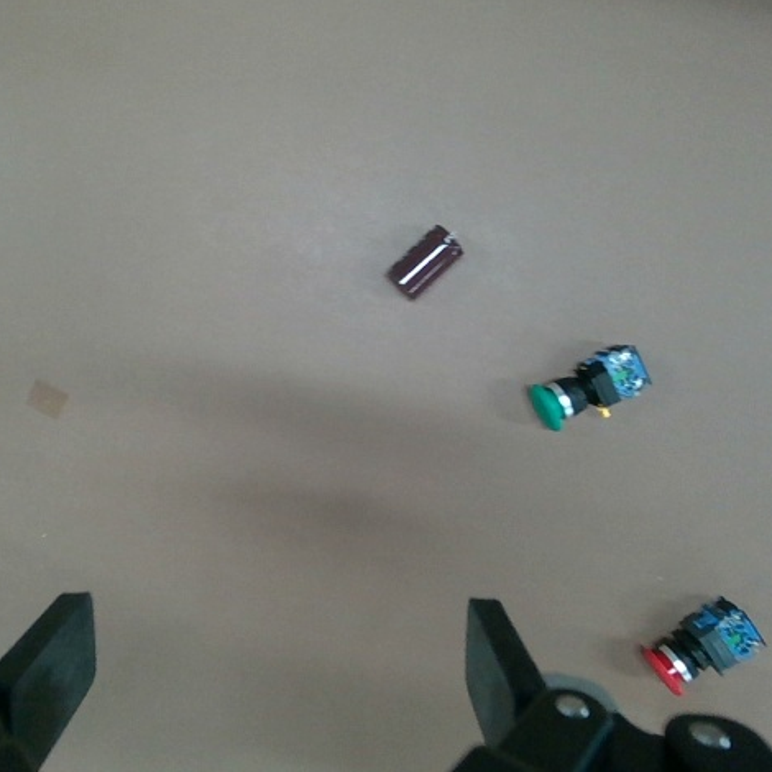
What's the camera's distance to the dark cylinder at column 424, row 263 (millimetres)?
456
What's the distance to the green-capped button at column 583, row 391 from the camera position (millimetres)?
463
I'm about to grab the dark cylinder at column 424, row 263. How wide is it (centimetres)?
3.0
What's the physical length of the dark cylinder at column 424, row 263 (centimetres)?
5.4
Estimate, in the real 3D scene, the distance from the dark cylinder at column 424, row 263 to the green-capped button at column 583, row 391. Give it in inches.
5.9
